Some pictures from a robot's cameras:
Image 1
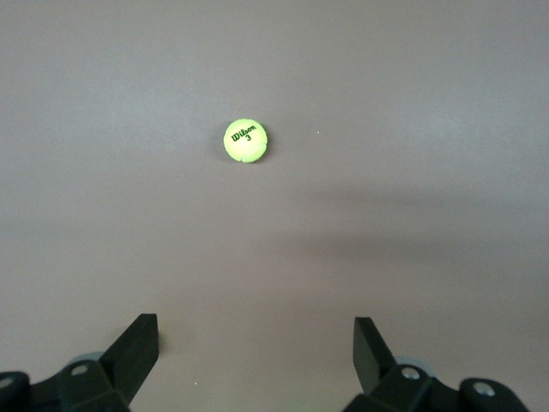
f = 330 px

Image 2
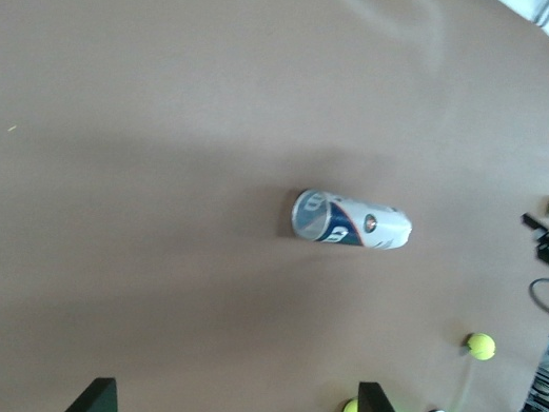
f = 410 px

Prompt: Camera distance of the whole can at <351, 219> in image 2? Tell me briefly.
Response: Its depth is about 59.7 cm.

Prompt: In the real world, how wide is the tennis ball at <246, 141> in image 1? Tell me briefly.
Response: 7.0 cm, roughly.

